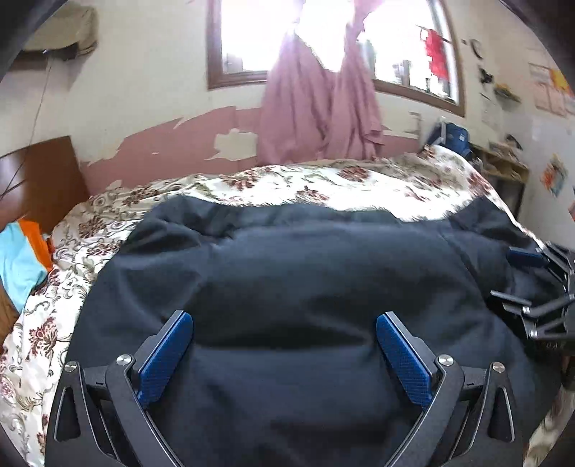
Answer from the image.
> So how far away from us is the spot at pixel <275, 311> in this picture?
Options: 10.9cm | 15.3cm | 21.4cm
10.9cm
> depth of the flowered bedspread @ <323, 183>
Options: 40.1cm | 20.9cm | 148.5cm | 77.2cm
77.2cm
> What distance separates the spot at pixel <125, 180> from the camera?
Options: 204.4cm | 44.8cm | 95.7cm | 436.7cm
95.7cm
